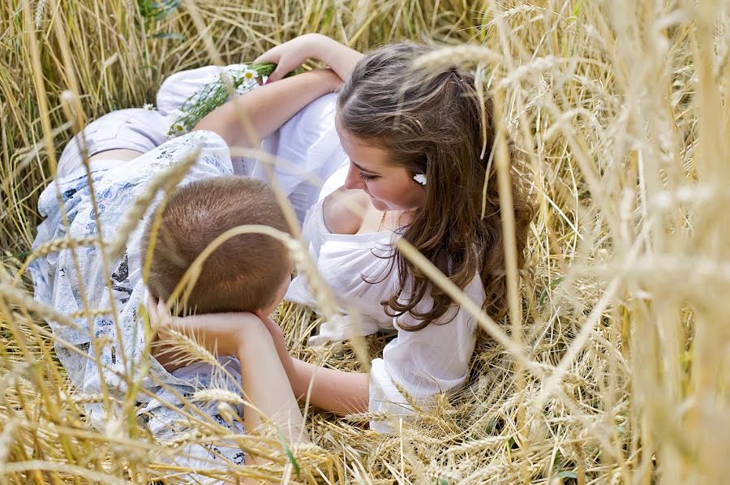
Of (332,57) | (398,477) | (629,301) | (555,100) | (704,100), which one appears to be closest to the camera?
(704,100)

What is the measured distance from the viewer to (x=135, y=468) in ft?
2.69

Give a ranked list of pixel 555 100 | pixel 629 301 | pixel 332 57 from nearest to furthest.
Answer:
pixel 629 301
pixel 555 100
pixel 332 57

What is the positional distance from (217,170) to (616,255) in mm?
1174

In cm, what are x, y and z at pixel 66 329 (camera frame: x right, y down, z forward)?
(-66, 19, 145)

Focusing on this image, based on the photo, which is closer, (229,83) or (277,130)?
(229,83)

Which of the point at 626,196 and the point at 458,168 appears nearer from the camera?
the point at 626,196

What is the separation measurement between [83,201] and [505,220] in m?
1.30

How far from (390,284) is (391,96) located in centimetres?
44

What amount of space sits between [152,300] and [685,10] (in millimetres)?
1031

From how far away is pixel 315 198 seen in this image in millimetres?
1980

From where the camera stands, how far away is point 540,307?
154 centimetres

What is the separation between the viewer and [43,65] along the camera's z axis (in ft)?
6.17

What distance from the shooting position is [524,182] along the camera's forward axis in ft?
4.83

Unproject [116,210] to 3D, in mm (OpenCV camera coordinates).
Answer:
(-562, -72, 1490)

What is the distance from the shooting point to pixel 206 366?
1.34 metres

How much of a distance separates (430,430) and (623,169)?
658 mm

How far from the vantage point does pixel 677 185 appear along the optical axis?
1.89 ft

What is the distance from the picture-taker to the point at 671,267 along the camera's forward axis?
371 mm

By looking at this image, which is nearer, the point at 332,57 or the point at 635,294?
the point at 635,294

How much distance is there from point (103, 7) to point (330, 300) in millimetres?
1739

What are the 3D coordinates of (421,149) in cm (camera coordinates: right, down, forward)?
(11, -18, 125)

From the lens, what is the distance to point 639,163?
81cm
